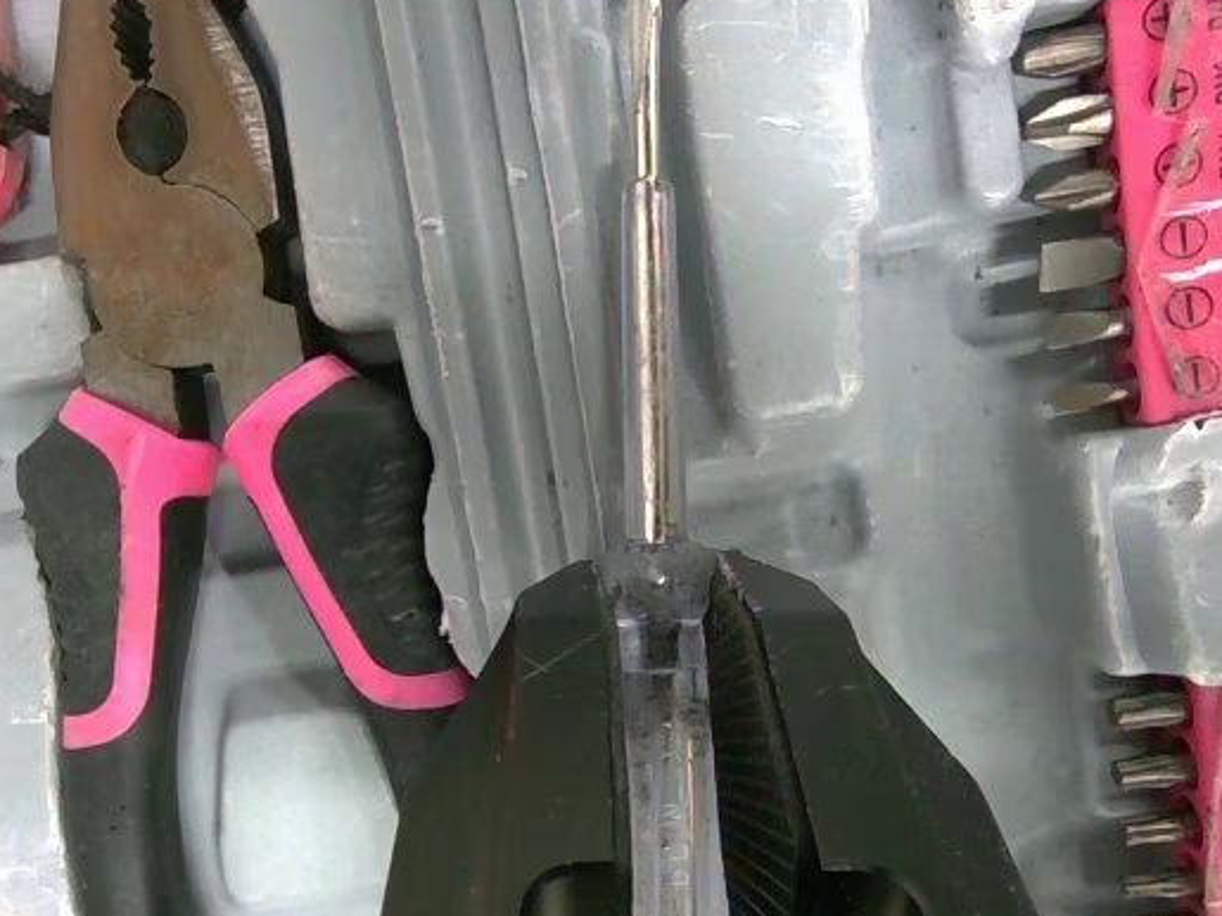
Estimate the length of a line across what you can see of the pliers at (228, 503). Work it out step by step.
Actual size: about 4.8 cm
Edges: (31, 529), (429, 477)
Size in the image = sqrt((429 - 31)^2 + (529 - 477)^2) = 401 px
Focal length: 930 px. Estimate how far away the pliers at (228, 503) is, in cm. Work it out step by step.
Depth = focal length * actual size / size in the image = 930 * 4.8 / 401 = 11.1 cm
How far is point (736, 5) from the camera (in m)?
0.106
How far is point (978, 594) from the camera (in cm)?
11.6
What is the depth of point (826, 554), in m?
0.116
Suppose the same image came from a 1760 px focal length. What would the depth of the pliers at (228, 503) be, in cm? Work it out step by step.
Depth = focal length * actual size / size in the image = 1760 * 4.8 / 401 = 21.1 cm
